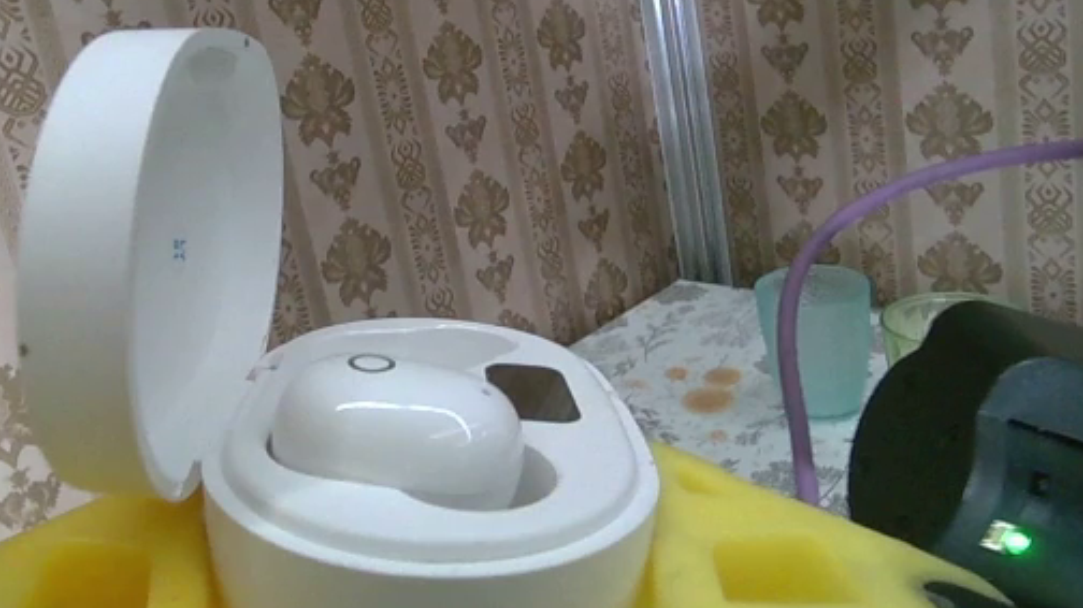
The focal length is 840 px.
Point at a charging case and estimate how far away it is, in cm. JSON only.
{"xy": [366, 596], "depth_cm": 5.6}
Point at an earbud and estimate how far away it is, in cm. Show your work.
Location: (424, 430)
Endpoints: (281, 398), (522, 455)
Size in the image = sqrt((522 - 281)^2 + (455 - 398)^2) = 248 px
True size ≈ 2.0 cm
Distance from the camera = focal length * true size / size in the image = 840 * 2.0 / 248 = 6.8 cm
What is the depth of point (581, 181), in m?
0.85
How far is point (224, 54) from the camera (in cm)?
7.9
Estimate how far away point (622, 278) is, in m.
0.89
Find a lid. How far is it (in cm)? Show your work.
Location: (162, 91)
Endpoints: (139, 493), (159, 30)
Size in the image = sqrt((159 - 139)^2 + (493 - 30)^2) = 463 px
True size ≈ 3.5 cm
Distance from the camera = focal length * true size / size in the image = 840 * 3.5 / 463 = 6.3 cm
